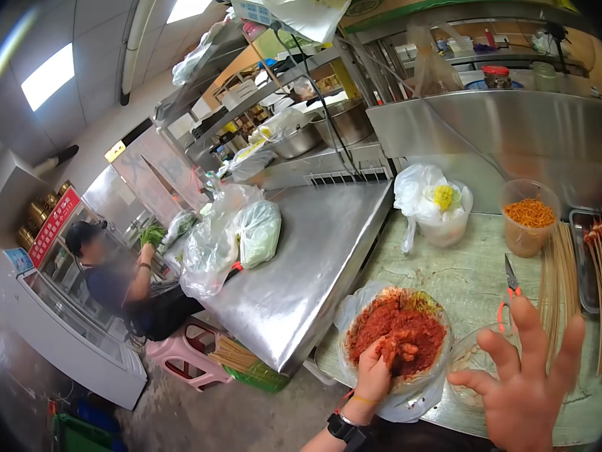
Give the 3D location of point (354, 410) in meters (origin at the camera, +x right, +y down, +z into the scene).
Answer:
(0.083, 0.288, 0.272)

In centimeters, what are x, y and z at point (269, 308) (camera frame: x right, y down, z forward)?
(-7.5, 19.5, 52.2)

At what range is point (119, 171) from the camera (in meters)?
2.807

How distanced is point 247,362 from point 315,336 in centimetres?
63.6

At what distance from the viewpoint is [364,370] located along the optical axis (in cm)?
30.2

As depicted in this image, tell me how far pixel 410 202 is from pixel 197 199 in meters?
3.759

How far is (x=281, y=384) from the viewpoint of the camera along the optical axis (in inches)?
38.48

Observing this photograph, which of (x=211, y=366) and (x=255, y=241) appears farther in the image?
(x=211, y=366)

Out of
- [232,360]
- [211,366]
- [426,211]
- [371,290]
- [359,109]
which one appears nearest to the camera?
[426,211]

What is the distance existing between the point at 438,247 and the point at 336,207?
0.330m

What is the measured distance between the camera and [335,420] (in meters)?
0.284

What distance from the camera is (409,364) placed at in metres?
0.331

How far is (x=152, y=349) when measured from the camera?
101.4cm

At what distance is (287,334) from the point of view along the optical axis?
447mm

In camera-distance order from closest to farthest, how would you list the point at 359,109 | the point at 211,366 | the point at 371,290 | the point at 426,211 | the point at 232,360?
the point at 426,211
the point at 371,290
the point at 359,109
the point at 232,360
the point at 211,366

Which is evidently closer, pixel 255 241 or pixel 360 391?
pixel 360 391

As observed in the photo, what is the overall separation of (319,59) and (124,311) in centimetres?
142.1

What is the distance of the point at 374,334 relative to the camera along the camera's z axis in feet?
1.318

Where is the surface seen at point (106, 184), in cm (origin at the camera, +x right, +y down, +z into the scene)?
(-304.9, -70.1, 262.7)

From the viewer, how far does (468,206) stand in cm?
45.3

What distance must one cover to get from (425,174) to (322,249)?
0.334m

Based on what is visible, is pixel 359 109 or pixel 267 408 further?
pixel 267 408

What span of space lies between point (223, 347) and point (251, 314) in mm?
631
